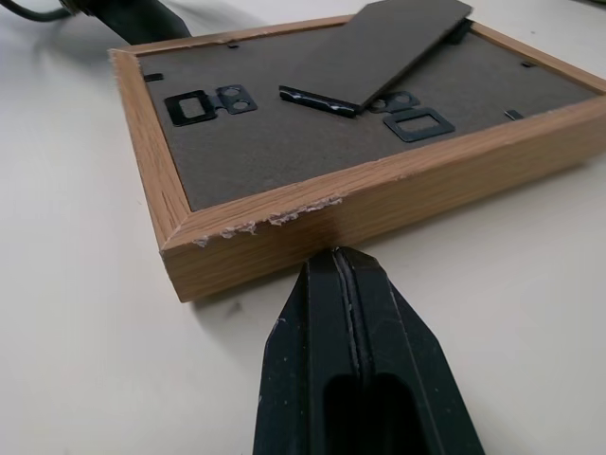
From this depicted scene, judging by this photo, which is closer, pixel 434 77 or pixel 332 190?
pixel 332 190

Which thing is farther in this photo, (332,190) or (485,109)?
(485,109)

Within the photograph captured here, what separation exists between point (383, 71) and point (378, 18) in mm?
55

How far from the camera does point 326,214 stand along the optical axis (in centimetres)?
9.4

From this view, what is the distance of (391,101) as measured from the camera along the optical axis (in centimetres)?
13.5

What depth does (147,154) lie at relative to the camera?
10.8 cm

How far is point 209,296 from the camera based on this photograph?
0.347 ft

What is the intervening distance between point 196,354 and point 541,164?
129 millimetres

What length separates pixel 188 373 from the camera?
3.57 inches

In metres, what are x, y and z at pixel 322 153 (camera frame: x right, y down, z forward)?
(0.007, -0.022, 0.113)

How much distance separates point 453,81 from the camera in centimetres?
15.0

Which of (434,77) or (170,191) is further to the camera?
(434,77)

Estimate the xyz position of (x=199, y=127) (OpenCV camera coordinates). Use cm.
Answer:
(-3.2, -3.3, 12.2)

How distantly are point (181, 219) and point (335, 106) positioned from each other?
0.068 m

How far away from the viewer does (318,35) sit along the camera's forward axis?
7.38 inches

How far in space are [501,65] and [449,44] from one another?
2.9cm

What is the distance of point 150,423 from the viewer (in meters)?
0.082

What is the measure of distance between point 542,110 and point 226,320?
0.132m

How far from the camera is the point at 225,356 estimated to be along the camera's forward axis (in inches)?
3.70

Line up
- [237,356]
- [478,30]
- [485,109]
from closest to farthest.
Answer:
[237,356]
[485,109]
[478,30]

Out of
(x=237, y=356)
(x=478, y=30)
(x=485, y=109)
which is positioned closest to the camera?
(x=237, y=356)

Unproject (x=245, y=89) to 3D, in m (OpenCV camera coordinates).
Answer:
(-0.020, -0.052, 0.141)

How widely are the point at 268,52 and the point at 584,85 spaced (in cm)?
13.1
